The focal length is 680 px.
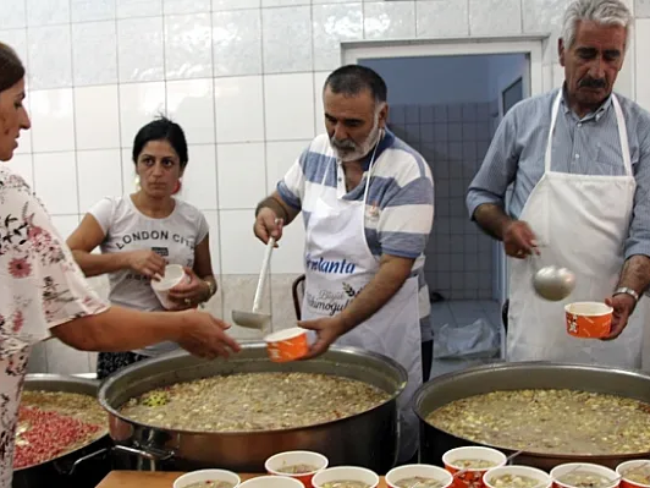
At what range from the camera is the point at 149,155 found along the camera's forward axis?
8.46 ft

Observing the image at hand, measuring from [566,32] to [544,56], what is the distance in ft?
4.68

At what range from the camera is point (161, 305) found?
2533mm

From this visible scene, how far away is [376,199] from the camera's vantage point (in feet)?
7.61

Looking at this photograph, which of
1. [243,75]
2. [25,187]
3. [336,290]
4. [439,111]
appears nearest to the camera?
[25,187]

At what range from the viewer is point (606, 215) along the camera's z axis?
221 cm

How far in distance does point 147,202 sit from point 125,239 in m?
0.17

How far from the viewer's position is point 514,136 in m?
2.37

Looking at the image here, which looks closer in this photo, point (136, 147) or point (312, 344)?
point (312, 344)

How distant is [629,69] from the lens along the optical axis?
3.32 metres

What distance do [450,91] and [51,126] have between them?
451 centimetres

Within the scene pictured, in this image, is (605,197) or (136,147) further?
(136,147)

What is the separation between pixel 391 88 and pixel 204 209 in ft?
13.1

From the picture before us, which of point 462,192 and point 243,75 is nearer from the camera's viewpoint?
point 243,75

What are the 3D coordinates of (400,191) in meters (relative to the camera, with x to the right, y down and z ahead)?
(0.25, -0.18, 2.28)

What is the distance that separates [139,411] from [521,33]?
8.55ft

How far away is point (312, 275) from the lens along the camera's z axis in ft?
8.00

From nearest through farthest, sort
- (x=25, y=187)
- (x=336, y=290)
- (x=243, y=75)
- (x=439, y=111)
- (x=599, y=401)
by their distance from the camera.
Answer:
(x=25, y=187) → (x=599, y=401) → (x=336, y=290) → (x=243, y=75) → (x=439, y=111)

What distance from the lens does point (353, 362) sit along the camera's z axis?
2.20 meters

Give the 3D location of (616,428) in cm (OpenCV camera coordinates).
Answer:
(75, 47, 177)

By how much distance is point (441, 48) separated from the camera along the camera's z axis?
354cm

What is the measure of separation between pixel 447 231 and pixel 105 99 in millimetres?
4395

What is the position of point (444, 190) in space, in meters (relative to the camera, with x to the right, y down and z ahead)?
(1.25, -0.57, 7.21)
